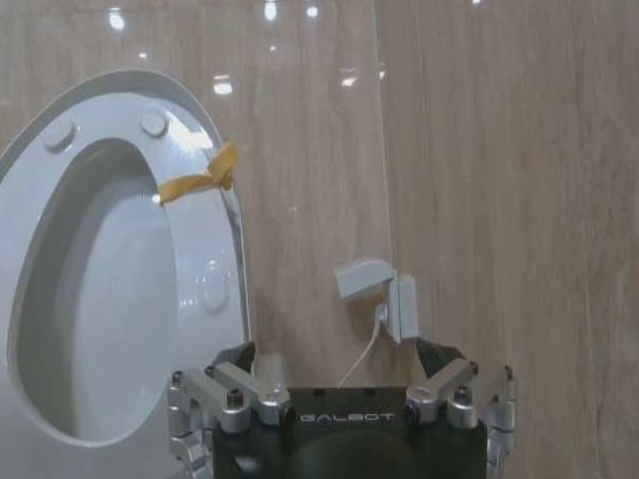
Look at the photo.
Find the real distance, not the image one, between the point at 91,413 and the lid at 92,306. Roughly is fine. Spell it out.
Eleven centimetres
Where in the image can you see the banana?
Banana not visible
